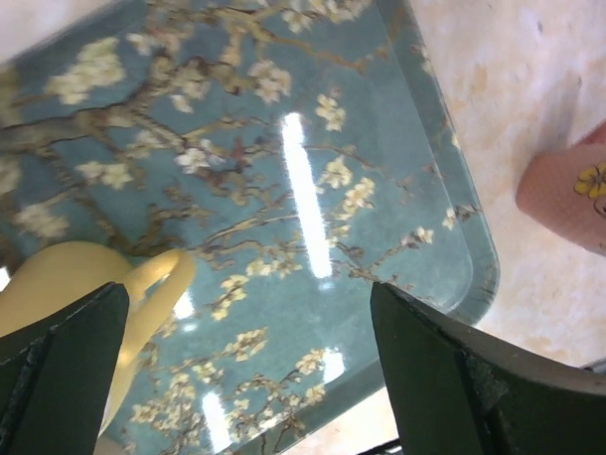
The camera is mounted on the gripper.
Question: Is the pink mug at (589, 188) to the gripper's left or to its right?
Answer: Right for the pink mug at (589, 188).

Question: Is the blossom-patterned tray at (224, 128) to the gripper's left or to its right?
Answer: Left for the blossom-patterned tray.

Question: Is the yellow mug at (72, 267) to the gripper's left or to its right?
Answer: Left for the yellow mug at (72, 267).

Question: Is the handle at (171, 265) to the gripper's left or to its right?
Answer: Left for the handle at (171, 265).

